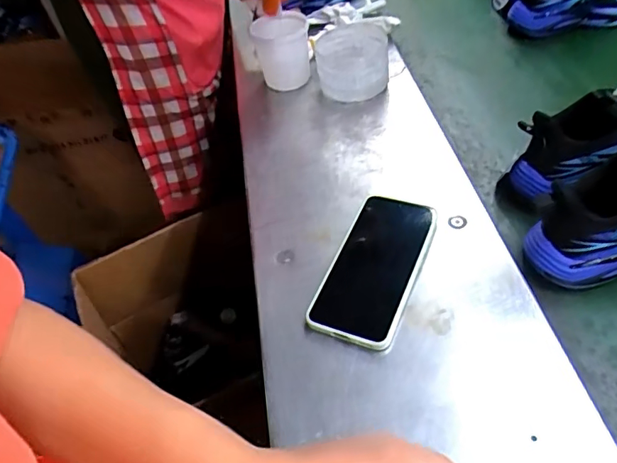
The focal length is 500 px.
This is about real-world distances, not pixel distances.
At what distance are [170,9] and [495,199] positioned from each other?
1.743ft

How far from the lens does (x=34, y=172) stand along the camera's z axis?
122.1 cm

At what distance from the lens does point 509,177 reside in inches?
20.63

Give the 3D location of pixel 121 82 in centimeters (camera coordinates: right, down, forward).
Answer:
(-28.3, -22.6, 76.5)

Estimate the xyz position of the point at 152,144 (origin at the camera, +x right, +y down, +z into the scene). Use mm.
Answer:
(-257, -143, 832)

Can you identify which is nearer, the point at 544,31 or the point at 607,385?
the point at 607,385

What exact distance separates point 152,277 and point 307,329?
57.4 cm

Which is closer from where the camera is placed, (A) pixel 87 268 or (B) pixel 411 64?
(B) pixel 411 64

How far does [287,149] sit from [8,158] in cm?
68.5

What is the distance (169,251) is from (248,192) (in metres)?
0.392

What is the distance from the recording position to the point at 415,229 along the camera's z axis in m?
0.481

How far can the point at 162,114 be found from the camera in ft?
2.646

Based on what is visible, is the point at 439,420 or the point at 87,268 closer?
the point at 439,420

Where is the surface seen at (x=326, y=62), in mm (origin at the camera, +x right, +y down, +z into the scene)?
(24, -220, 659)

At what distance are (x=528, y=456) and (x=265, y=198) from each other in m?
0.352

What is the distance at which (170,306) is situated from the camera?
0.970 m

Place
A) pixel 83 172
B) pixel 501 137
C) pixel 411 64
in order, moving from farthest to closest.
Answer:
pixel 83 172 → pixel 411 64 → pixel 501 137

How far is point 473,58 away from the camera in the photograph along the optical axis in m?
0.744

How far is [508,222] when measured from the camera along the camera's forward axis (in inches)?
20.39

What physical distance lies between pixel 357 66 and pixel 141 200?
33.43 inches

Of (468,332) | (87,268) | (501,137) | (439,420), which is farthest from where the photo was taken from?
(87,268)

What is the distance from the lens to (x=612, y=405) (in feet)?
1.259

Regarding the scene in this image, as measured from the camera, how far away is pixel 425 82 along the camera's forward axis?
0.699 m
